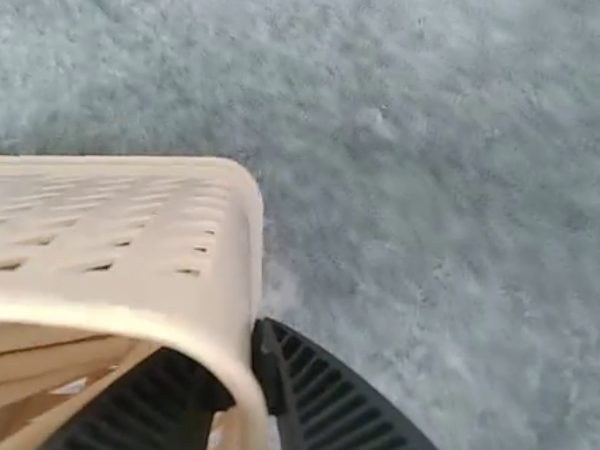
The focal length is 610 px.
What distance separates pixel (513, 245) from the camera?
It's 10.5 in away.

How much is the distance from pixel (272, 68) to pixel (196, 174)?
I get 2.3 in.

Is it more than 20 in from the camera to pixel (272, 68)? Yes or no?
No

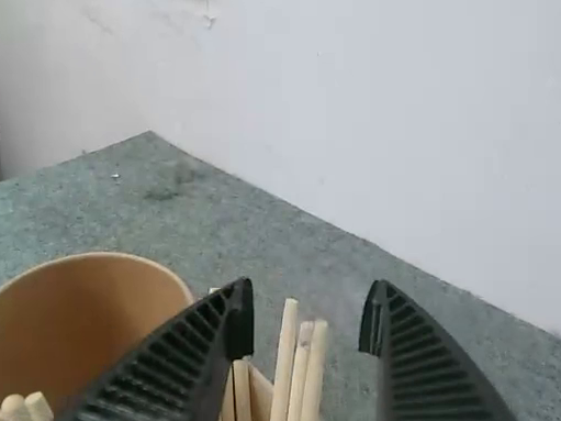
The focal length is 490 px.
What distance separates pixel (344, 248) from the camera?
It's 19.1 in away.

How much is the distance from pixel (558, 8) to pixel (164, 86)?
I get 20.3 in.

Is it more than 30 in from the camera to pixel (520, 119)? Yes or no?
No

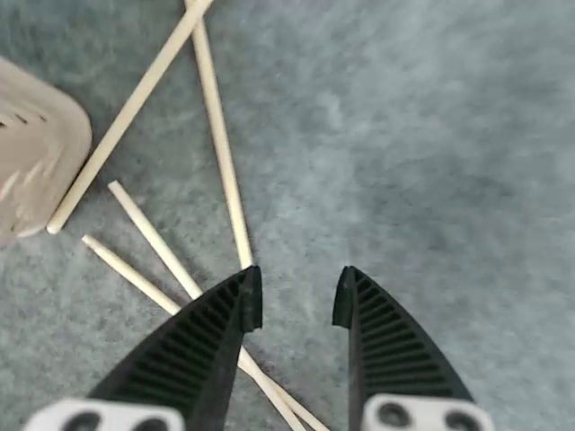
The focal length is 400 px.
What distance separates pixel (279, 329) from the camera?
It's 8.8 in away.

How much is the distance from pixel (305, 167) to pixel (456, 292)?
I get 4.6 in.

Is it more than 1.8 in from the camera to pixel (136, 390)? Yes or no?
Yes

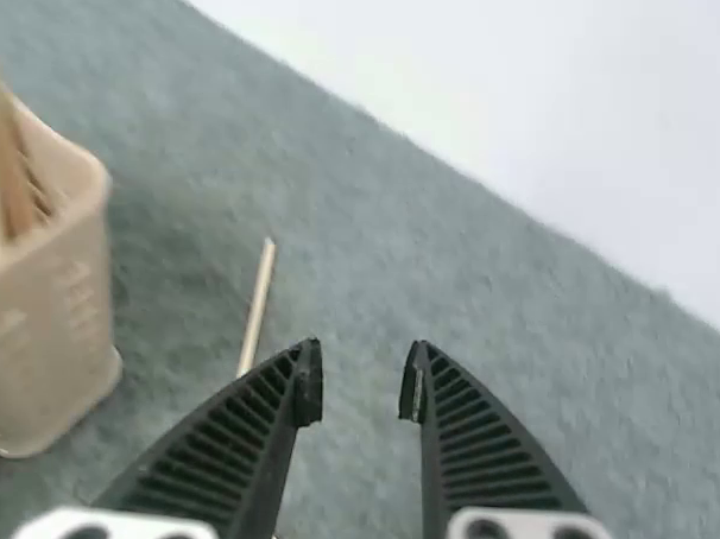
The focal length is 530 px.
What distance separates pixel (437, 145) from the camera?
It's 19.7 in away.

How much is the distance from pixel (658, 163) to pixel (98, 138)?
I get 17.1 in.

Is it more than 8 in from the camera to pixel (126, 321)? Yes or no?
Yes

